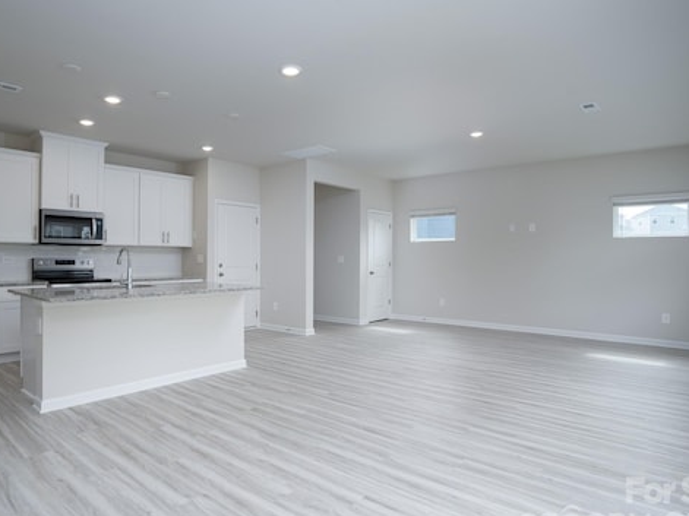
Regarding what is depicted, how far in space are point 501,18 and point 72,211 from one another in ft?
16.8

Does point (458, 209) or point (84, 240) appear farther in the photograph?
point (458, 209)

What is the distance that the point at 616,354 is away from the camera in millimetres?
5930

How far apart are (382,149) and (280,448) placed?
4506 millimetres

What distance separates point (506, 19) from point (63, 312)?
3.80 meters

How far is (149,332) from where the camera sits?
4.05m

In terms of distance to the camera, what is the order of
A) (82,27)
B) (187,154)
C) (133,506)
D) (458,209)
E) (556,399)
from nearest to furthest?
1. (133,506)
2. (82,27)
3. (556,399)
4. (187,154)
5. (458,209)

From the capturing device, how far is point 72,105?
4306 mm

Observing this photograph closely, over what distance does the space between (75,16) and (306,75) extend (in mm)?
1687

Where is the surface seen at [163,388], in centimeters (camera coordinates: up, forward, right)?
(-118, 404, -165)

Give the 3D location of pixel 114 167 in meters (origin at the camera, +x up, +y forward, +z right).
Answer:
(1.24, 5.98, -3.14)

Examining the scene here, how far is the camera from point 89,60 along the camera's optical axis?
331cm

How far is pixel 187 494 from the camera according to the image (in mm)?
2274

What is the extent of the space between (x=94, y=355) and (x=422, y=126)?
408cm

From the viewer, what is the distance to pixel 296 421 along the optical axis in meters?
3.32

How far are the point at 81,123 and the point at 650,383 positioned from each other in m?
6.44

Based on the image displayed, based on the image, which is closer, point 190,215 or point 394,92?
point 394,92

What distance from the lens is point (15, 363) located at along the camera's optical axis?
16.0 ft

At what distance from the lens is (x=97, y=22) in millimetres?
2773

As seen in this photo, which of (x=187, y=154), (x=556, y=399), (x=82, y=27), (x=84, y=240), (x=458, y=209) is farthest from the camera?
(x=458, y=209)

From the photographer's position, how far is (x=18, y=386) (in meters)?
3.99

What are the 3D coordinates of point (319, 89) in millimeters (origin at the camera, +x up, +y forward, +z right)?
(1492, 4013, -230)

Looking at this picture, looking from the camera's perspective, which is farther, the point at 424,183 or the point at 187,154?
the point at 424,183
